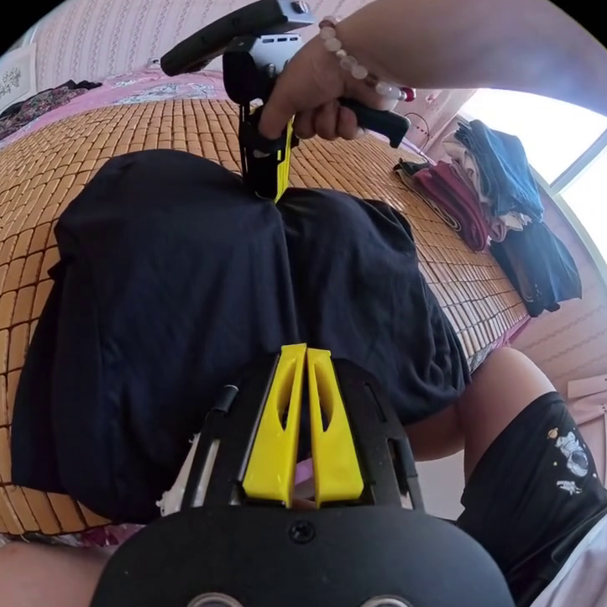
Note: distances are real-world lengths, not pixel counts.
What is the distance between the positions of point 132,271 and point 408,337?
0.306m

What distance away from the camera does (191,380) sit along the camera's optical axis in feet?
0.547

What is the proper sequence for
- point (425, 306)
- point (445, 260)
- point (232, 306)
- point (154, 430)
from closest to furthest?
point (154, 430)
point (232, 306)
point (425, 306)
point (445, 260)

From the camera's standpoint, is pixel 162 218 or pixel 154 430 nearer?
pixel 154 430

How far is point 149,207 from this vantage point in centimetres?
21.3

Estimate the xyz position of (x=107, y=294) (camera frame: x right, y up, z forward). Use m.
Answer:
(-0.164, 0.015, 0.161)

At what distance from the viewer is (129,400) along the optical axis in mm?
142

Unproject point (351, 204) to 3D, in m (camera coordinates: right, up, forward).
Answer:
(0.070, 0.151, 0.342)

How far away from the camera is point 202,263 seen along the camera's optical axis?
0.671ft

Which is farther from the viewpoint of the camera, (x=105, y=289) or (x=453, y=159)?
(x=453, y=159)

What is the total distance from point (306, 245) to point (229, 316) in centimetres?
12.7

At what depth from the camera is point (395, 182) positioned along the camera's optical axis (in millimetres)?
639

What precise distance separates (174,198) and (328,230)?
18.5 cm

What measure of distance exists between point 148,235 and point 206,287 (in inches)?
3.24

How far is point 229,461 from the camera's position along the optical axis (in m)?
0.059

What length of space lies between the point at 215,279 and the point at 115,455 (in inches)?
6.58

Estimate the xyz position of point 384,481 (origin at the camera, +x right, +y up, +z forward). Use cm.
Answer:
(2.4, -5.1, 5.3)

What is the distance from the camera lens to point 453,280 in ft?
1.473

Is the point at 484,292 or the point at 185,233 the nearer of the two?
the point at 185,233

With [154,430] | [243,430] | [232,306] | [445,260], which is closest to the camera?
[243,430]

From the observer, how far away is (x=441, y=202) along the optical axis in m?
0.613

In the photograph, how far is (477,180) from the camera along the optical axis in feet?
1.758

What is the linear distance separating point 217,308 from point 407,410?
22.8 centimetres
